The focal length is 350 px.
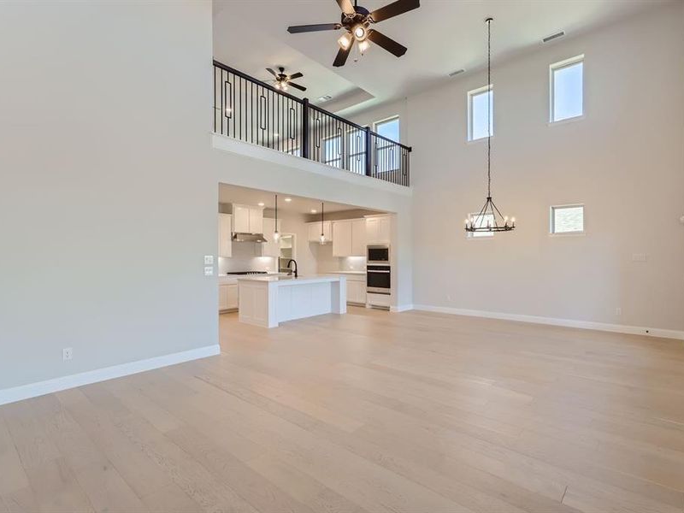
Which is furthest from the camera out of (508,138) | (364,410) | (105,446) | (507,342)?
(508,138)

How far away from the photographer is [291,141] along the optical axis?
25.5 ft

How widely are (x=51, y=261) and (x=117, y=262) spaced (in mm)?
542

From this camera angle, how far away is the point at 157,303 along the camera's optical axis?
13.5 feet

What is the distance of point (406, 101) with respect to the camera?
8.71 metres

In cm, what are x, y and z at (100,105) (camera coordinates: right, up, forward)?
(-251, 157, 370)

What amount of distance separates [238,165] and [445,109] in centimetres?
528

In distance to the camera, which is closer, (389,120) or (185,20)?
(185,20)

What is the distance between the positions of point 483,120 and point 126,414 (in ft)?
25.7

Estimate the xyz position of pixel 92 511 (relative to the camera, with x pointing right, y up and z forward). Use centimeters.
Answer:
(-125, -129, 179)

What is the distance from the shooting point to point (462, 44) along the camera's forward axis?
249 inches

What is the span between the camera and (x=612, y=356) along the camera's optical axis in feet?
14.5

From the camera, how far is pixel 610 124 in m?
5.82

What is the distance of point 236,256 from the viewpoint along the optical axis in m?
8.96

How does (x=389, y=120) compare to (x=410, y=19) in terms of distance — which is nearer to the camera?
(x=410, y=19)

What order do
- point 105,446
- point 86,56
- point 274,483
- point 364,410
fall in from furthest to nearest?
1. point 86,56
2. point 364,410
3. point 105,446
4. point 274,483

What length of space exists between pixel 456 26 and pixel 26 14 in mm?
5682

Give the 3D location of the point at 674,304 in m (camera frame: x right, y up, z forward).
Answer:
(5.14, -0.75, 5.29)

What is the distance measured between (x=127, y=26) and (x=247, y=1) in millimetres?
2159

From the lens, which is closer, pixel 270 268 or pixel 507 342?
pixel 507 342

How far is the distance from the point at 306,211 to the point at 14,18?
6965 millimetres

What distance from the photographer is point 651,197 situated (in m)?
5.49

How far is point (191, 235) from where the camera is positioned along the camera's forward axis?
14.4 ft
